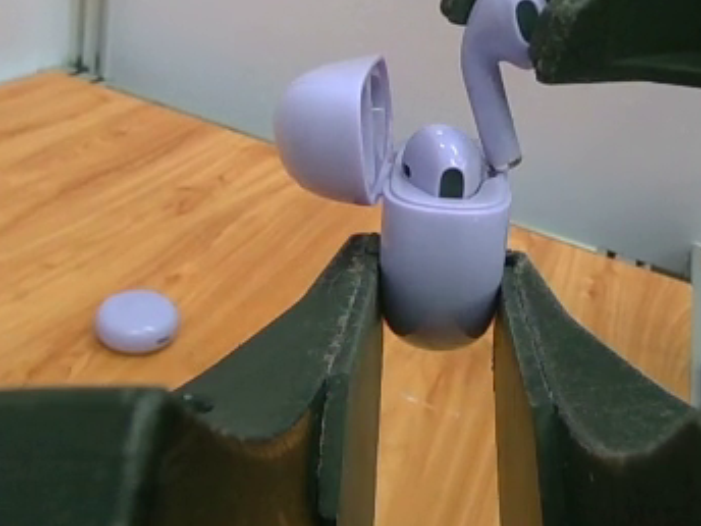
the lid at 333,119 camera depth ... 12.0 centimeters
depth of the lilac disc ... 48.3 centimeters
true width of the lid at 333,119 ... 1.8 centimeters
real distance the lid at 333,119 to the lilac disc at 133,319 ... 41.4 centimeters
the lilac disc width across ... 4.6 centimeters
